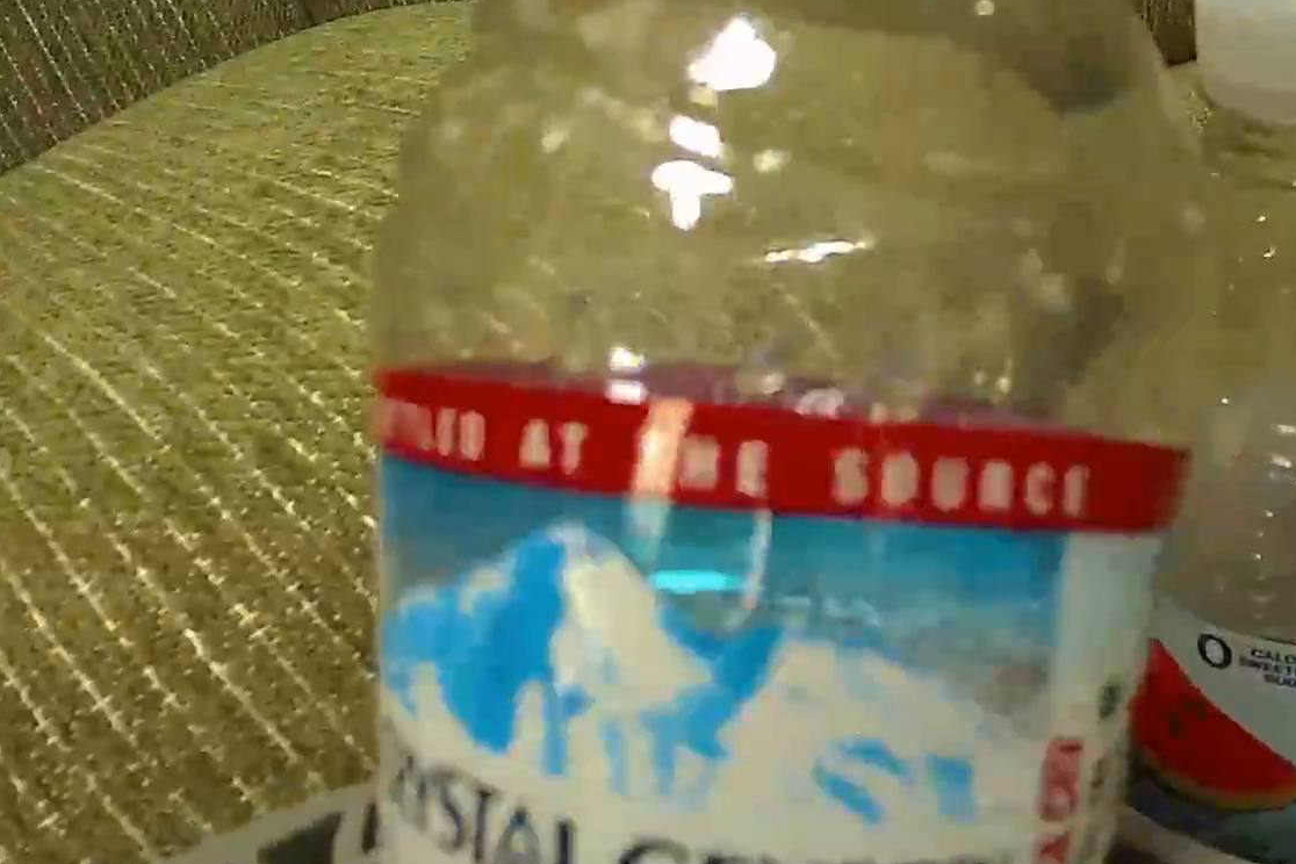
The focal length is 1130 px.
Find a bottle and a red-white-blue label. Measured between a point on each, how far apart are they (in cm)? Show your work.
Bottle: at (789, 283), depth: about 7.7 cm
Red-white-blue label: at (758, 699), depth: about 6.9 cm
Difference across the image: about 2.7 cm
Depth difference = 7.7 - 6.9 = 0.8 cm
Total distance = sqrt(difference across the image^2 + depth difference^2) = sqrt(2.7^2 + 0.8^2) = 2.8 cm
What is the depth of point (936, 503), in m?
0.069
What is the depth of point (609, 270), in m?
0.080
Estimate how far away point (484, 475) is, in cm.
7.3
